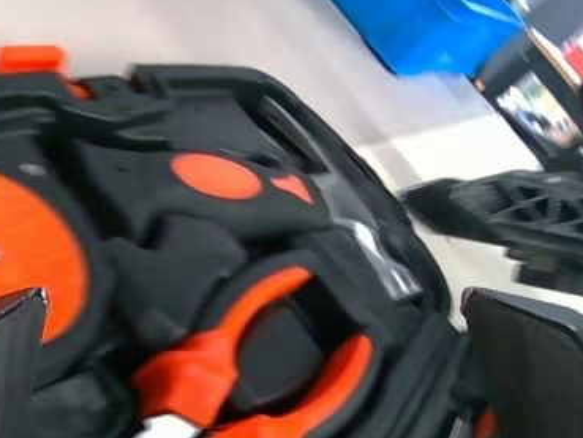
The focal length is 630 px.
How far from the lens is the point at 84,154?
7.04 inches

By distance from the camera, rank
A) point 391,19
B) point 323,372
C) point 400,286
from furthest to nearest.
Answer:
1. point 391,19
2. point 400,286
3. point 323,372

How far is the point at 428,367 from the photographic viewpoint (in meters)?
0.230

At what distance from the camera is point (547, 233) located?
10.98 inches

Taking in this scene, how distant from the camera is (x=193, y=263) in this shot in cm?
17.6

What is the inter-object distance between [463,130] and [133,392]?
52.8 centimetres

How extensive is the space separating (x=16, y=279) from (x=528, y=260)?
0.794 feet

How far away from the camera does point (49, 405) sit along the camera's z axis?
0.400 ft

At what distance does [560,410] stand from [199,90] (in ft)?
0.681

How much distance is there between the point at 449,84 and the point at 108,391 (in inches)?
24.58

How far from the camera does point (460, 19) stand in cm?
54.6

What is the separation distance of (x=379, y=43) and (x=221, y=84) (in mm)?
341

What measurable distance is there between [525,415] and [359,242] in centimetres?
17.5

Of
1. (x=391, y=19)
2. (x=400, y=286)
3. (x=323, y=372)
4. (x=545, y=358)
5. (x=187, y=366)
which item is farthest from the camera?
(x=391, y=19)

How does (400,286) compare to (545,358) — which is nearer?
(545,358)

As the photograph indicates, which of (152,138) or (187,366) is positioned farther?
(152,138)

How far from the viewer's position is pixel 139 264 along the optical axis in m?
0.161

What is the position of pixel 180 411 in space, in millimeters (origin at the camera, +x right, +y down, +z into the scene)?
(-25, 44, 137)

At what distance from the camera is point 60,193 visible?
16.0cm

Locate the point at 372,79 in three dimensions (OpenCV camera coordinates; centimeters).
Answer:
(6.3, -11.2, 52.9)

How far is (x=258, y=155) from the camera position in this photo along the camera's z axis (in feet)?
0.842

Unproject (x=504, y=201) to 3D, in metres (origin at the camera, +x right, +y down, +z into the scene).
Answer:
(0.091, -0.007, 0.285)

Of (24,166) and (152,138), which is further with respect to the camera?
(152,138)
